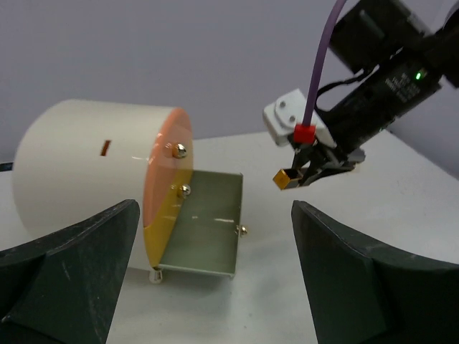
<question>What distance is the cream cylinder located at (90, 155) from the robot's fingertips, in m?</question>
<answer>~0.229 meters</answer>
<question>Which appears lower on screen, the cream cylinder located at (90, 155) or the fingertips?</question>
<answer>the fingertips</answer>
